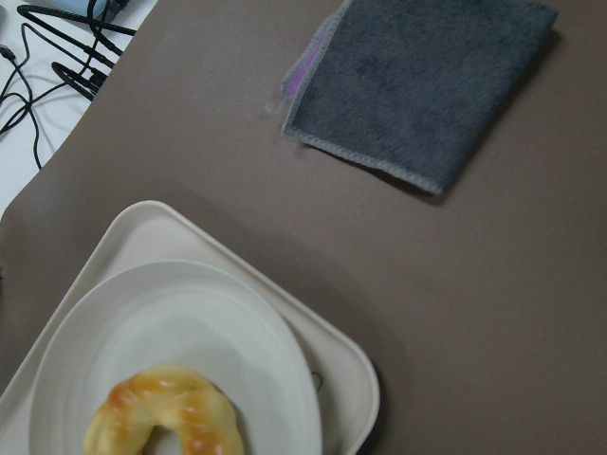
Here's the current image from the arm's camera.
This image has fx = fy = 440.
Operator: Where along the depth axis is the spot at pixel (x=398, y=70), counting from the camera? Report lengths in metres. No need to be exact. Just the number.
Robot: 0.27
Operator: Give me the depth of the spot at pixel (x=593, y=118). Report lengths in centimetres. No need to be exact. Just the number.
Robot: 24
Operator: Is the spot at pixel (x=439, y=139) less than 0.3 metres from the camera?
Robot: Yes.
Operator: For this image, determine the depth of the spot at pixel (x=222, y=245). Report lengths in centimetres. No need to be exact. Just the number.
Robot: 28
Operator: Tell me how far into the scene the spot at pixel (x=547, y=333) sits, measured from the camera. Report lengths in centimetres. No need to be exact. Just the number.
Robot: 22
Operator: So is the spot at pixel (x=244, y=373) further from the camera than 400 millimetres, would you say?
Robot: No.
